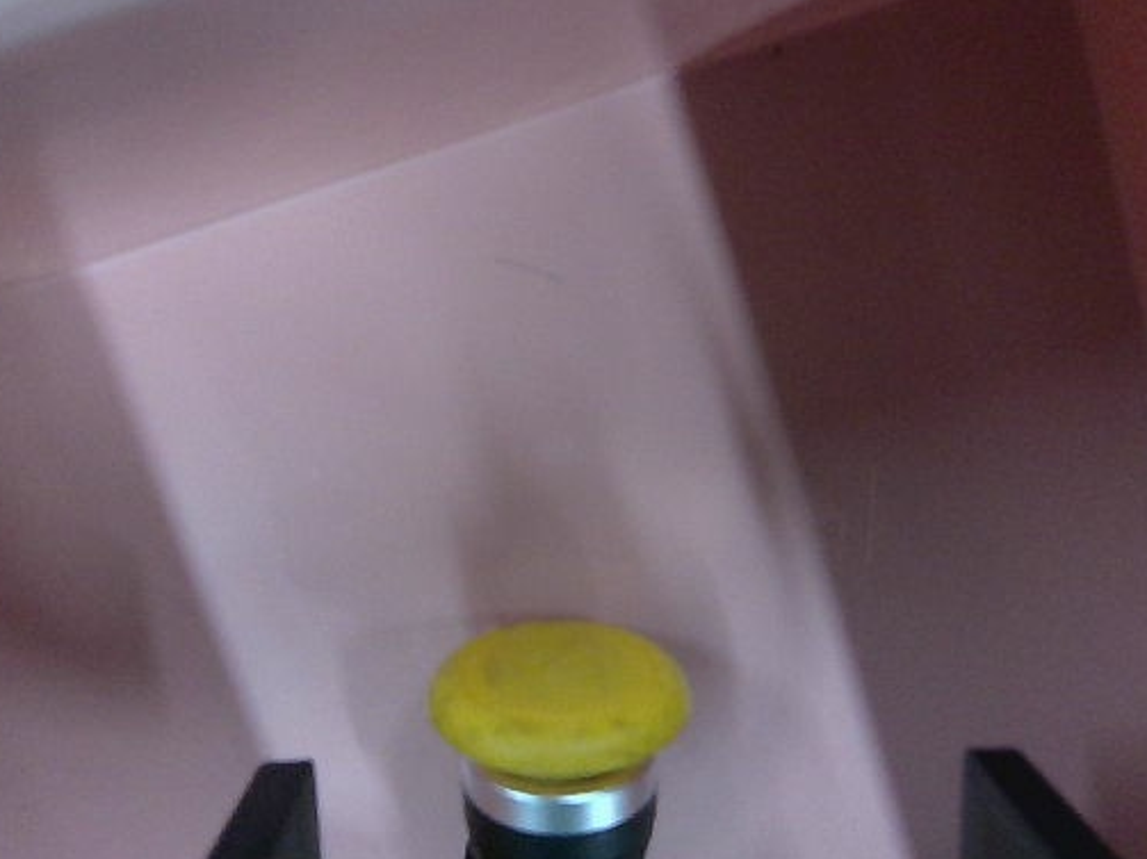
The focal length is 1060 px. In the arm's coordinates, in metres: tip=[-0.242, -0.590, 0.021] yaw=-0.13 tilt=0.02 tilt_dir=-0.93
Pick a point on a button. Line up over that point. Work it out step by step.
Button: pixel (555, 725)
Going straight down, the gripper lands at: (633, 778)
Offset right in the image: about -0.012 m
Offset up in the image: about 0.017 m
Image right, in the arm's axes = (cos(yaw), sin(yaw)) = (cos(-0.13), sin(-0.13)) = (0.992, -0.130)
Image up, in the arm's axes = (-sin(yaw), cos(yaw)) = (0.130, 0.992)
Move = offset right * image right + offset up * image up = -0.012 * (0.992, -0.130) + 0.017 * (0.130, 0.992) = (-0.010, 0.018) m
Goal = tip + move = (-0.242, -0.590) + (-0.010, 0.018) = (-0.252, -0.572) m
Distance to move = sqrt((-0.010)^2 + 0.018^2) = 0.021 m
Lined up before the move (within 0.02 m)? 0.021 >= 0.02, so no
